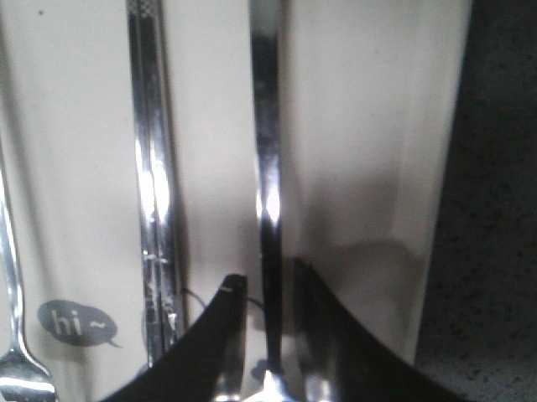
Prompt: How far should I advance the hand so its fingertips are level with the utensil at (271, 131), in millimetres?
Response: I'd say 16 mm.

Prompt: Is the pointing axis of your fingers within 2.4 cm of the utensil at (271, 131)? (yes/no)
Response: no

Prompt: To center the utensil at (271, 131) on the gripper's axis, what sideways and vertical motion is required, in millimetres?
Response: It's 2 mm to the left and 46 mm up in the gripper's frame.

